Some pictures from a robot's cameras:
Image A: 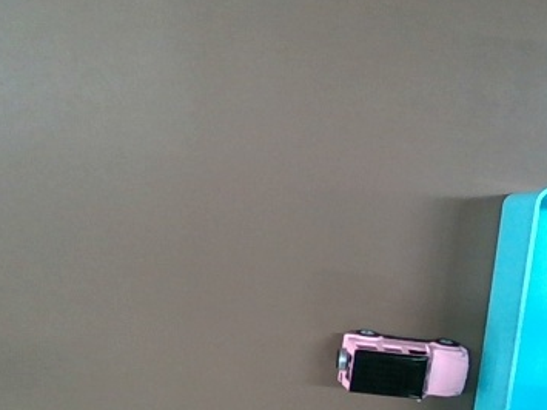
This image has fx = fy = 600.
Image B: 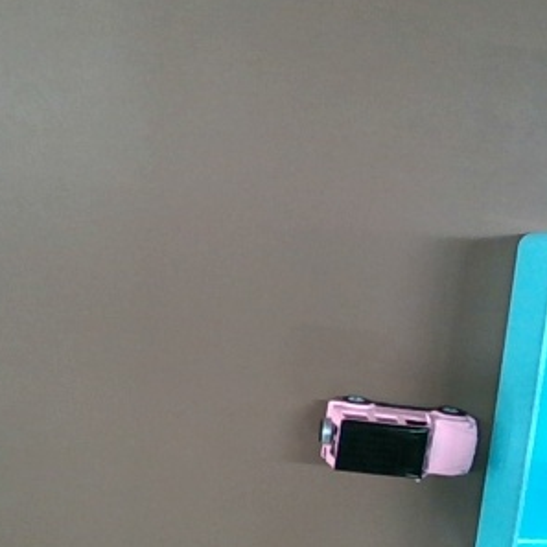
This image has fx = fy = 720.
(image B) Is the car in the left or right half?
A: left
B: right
B
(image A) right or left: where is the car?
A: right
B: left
A
